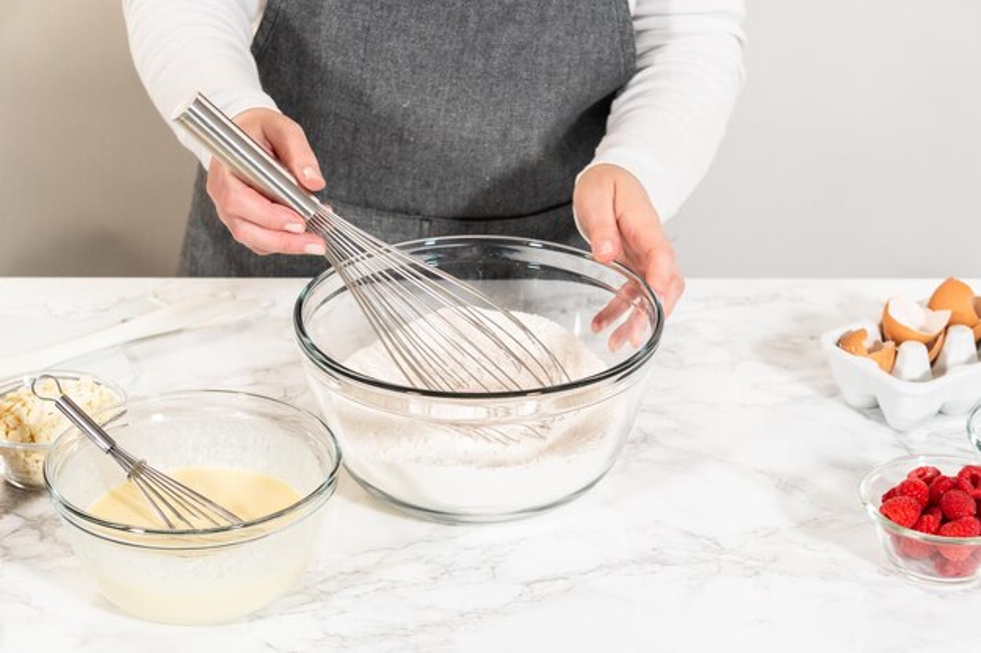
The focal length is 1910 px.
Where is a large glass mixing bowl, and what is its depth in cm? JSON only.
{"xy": [469, 425], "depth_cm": 125.7}
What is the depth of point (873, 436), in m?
1.44
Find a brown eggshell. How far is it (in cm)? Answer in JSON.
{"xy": [904, 331], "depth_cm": 147.5}
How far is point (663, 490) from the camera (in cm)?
137.0
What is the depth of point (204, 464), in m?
1.33
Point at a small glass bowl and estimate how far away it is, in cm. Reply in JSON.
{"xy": [198, 553], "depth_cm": 119.3}
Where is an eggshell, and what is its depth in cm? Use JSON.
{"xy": [912, 321], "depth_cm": 149.5}
